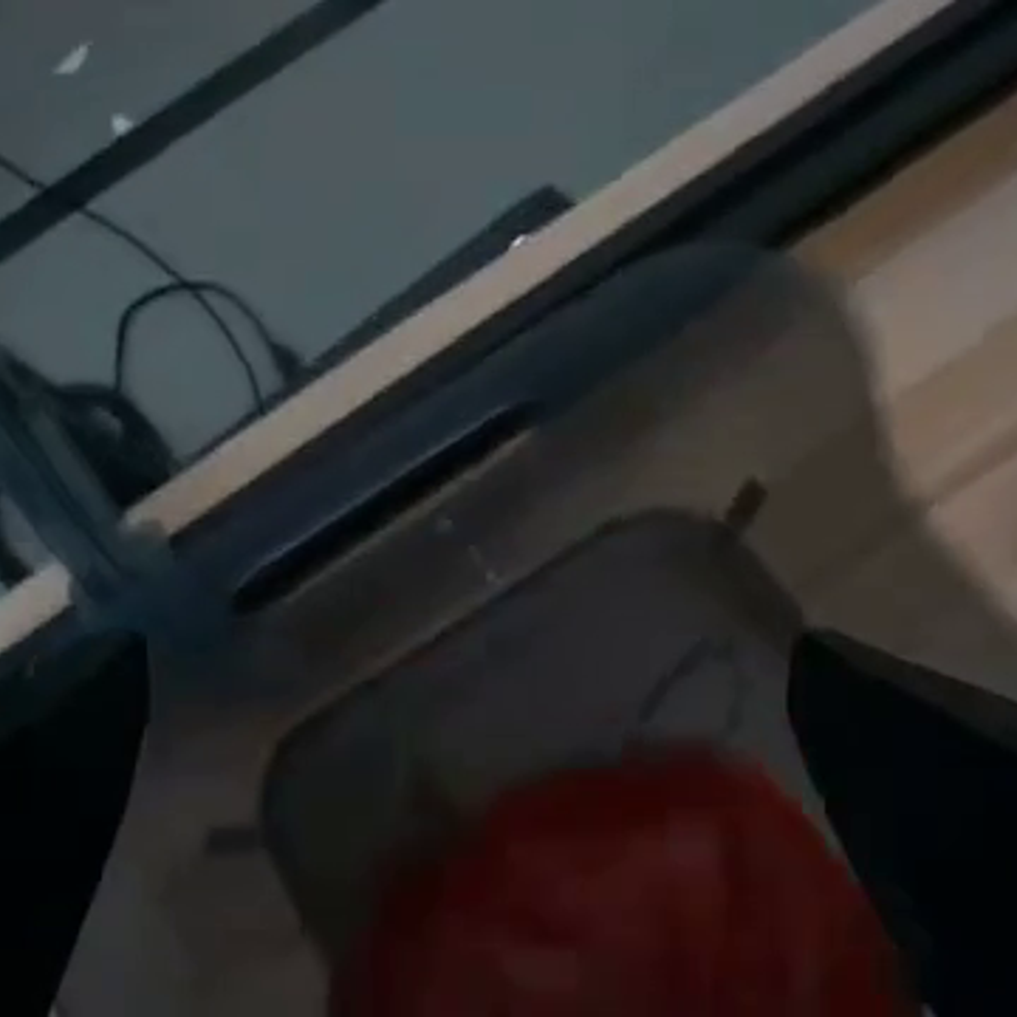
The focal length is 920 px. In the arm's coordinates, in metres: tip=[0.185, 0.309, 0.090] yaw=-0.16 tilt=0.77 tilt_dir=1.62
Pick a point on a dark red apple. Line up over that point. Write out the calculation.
Dark red apple: pixel (625, 891)
Going straight down, the gripper lands at: (536, 769)
Error right in the image ≈ 0.015 m
Error up in the image ≈ -0.024 m
Image right, in the arm's axes = (cos(yaw), sin(yaw)) = (cos(-0.16), sin(-0.16)) = (0.987, -0.159)
Image up, in the arm's axes = (-sin(yaw), cos(yaw)) = (0.159, 0.987)
Move = error right * image right + error up * image up = 0.015 * (0.987, -0.159) + (-0.024) * (0.159, 0.987) = (0.011, -0.026) m
Target = tip + move = (0.185, 0.309) + (0.011, -0.026) = (0.196, 0.283) m
Length of the move = sqrt(0.011^2 + (-0.026)^2) = 0.028 m
Lined up before the move (within 0.02 m)? 0.028 >= 0.02, so no
